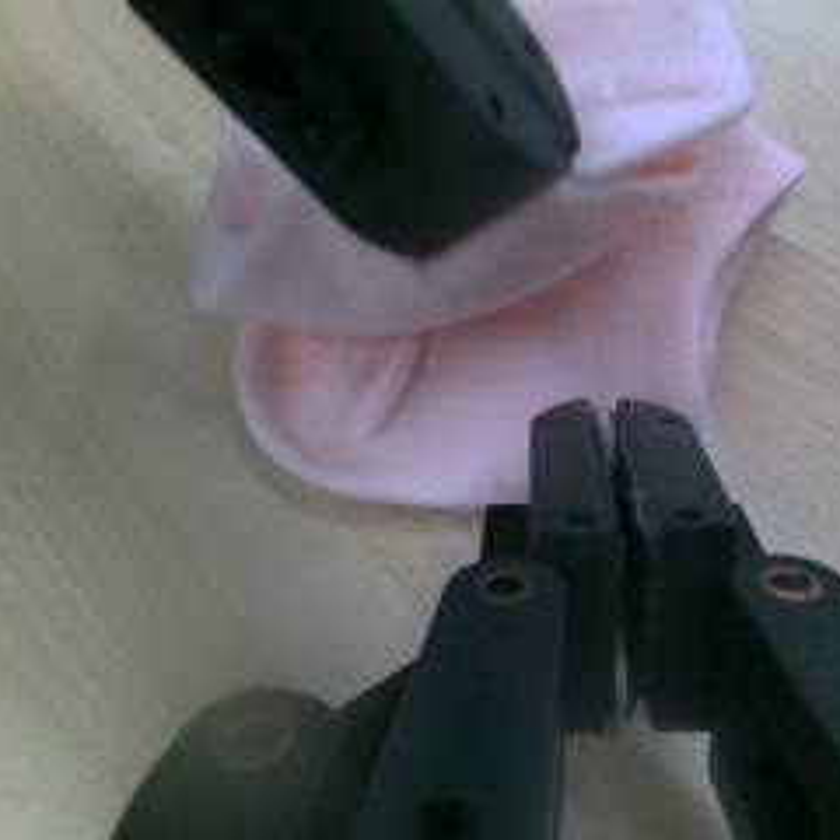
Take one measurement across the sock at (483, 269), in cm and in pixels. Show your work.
Physical size ≈ 10.7 cm
Endpoints: (236, 367), (786, 151)
Size in the image = √((786 - 236)² + (367 - 151)²) = 591 px
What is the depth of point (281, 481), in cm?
11.9
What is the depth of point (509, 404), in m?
0.11
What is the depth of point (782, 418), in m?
0.12
